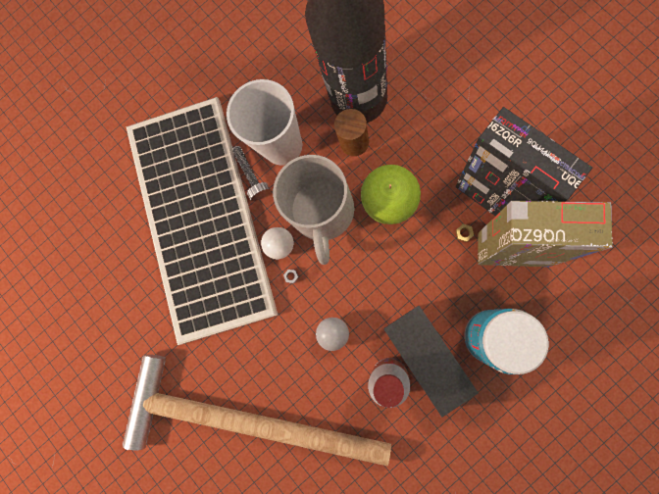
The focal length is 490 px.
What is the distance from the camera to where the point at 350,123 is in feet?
1.900

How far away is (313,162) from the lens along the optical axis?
0.562m

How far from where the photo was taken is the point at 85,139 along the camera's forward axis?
0.691m

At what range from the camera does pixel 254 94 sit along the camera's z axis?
22.41 inches

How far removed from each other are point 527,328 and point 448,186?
0.737ft

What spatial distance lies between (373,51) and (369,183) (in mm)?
149

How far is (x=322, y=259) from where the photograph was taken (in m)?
0.553

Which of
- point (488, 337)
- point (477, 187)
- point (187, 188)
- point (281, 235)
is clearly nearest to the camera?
point (488, 337)

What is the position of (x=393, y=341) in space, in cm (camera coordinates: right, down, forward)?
(7.3, 10.6, 54.8)

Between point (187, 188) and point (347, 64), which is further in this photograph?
point (187, 188)

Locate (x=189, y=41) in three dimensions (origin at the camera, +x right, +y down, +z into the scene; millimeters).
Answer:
(-194, -286, 691)

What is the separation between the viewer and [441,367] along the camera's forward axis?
0.537 meters

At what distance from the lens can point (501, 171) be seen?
469mm

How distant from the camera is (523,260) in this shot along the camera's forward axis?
1.737 feet

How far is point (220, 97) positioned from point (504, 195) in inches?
15.70

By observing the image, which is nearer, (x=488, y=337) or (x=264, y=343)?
(x=488, y=337)

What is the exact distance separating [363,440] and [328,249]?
22.8 centimetres
